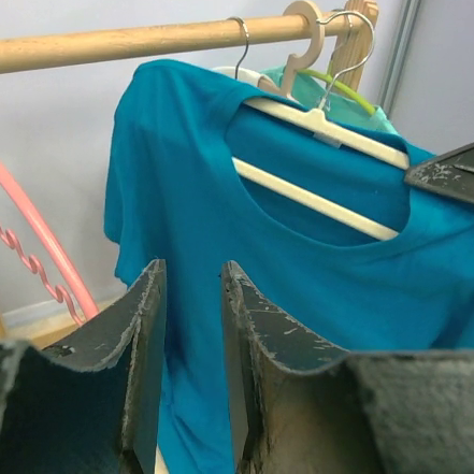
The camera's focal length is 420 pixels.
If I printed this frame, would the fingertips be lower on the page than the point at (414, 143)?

yes

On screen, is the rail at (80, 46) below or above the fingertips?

above

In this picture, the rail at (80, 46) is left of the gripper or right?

left

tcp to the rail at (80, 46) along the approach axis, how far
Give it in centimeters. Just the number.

28.0

